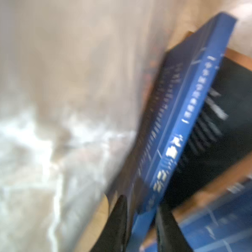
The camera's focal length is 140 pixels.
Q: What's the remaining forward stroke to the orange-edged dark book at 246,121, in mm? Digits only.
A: 15
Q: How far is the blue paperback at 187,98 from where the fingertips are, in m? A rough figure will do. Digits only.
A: 0.07
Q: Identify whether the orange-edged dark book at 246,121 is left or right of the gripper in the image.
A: right
